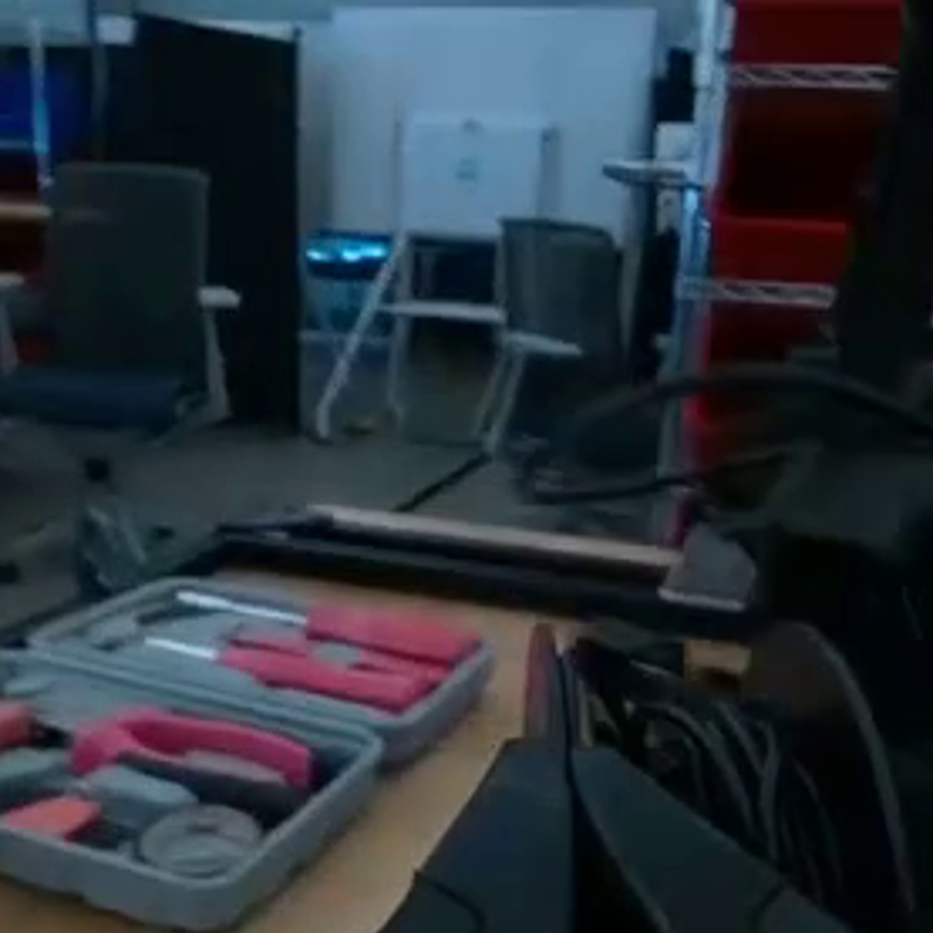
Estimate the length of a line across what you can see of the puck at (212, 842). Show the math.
True size ≈ 3.9 cm
Endpoints: (139, 842), (257, 842)
Size in pixels = 257 − 139 = 118 px
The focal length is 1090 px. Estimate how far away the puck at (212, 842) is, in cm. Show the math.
Depth = focal length × true size ÷ size in pixels = 1090 × 3.9 ÷ 118 = 36.0 cm
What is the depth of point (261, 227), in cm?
407.2
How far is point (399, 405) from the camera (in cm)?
483.2
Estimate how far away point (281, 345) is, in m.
4.21
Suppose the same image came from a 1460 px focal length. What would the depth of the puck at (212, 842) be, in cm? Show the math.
Depth = focal length × true size ÷ size in pixels = 1460 × 3.9 ÷ 118 = 48.3 cm
